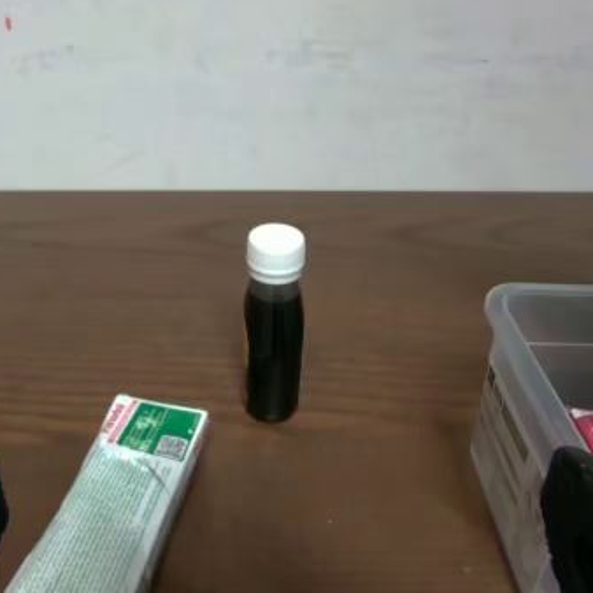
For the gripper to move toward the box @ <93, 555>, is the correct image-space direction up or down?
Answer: down
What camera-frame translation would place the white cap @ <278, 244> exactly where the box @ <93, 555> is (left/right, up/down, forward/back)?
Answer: 0.08 meters left, 0.13 meters down, 0.06 meters back
